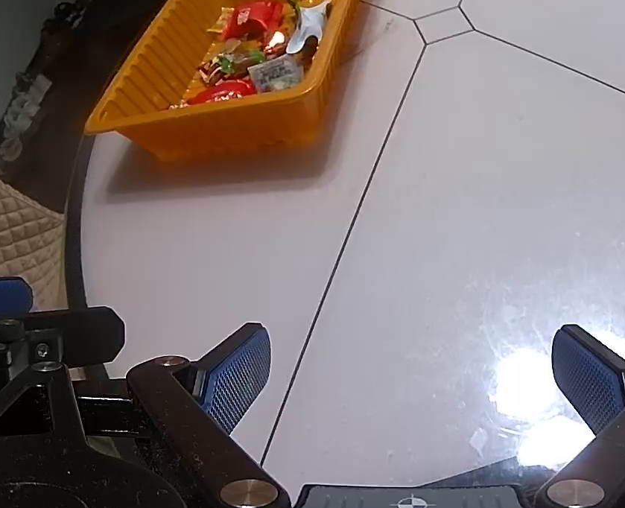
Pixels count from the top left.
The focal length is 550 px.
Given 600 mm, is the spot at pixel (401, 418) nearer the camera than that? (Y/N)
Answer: Y
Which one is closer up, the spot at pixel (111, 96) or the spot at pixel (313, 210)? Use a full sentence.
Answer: Looking at the spot at pixel (111, 96) and the spot at pixel (313, 210), the camera sits closer to the spot at pixel (313, 210).
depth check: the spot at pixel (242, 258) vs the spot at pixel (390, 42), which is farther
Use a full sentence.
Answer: Of the spot at pixel (242, 258) and the spot at pixel (390, 42), the camera is farther from the spot at pixel (390, 42).
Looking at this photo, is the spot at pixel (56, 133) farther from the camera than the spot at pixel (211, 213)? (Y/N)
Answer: Y
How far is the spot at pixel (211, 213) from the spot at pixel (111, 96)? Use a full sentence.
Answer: In the real scene, the spot at pixel (211, 213) and the spot at pixel (111, 96) are separated by 147 mm, point to point.
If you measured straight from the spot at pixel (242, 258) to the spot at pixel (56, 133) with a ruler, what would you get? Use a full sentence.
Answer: Going straight from the spot at pixel (242, 258) to the spot at pixel (56, 133) covers 2098 mm.
